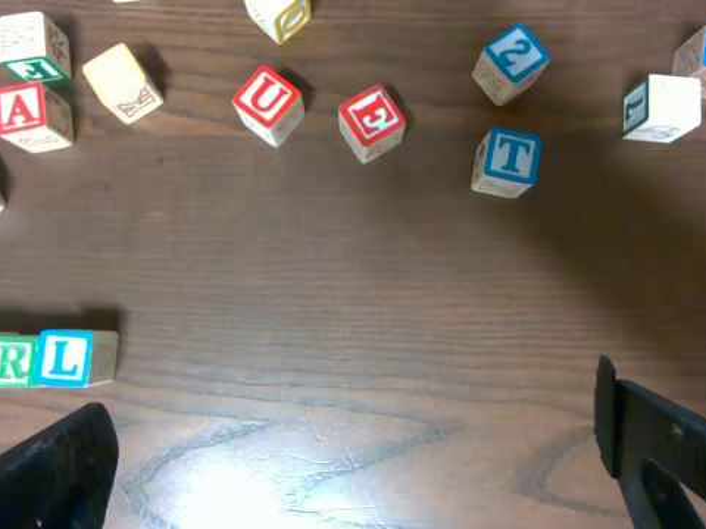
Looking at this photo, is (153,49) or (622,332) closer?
(622,332)

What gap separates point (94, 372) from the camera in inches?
10.32

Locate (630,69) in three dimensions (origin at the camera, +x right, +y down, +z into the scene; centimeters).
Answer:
(18.3, -12.9, 31.4)

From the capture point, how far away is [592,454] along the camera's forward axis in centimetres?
28.1

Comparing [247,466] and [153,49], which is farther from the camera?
[153,49]

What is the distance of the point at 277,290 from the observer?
0.964ft

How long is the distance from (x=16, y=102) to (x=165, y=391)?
193 mm

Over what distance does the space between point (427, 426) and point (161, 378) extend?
6.39 inches

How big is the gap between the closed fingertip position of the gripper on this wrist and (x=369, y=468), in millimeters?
204

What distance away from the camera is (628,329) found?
0.292 metres

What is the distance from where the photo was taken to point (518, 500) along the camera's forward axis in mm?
278

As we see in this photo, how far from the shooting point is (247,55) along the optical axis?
31.4 cm

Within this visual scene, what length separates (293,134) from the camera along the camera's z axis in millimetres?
307

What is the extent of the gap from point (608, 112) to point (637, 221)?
0.242 feet

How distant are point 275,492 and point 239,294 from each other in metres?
0.119

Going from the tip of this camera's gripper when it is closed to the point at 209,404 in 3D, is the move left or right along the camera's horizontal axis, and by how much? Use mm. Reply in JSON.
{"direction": "left", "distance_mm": 84}

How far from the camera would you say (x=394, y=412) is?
284mm

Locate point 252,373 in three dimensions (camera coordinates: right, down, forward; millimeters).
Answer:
(-61, 66, 287)

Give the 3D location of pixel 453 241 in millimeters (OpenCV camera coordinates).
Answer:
(63, -14, 299)

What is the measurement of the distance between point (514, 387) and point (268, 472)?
15.4 centimetres

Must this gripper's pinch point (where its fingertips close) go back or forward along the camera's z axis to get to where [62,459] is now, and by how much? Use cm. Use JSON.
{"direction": "back", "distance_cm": 2.0}

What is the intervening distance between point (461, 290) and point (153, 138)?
0.218 meters

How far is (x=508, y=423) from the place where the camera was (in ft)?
0.930

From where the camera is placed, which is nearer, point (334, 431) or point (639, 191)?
point (334, 431)

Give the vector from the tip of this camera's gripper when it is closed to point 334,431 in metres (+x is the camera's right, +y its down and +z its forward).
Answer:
(-0.009, 0.064, 0.187)
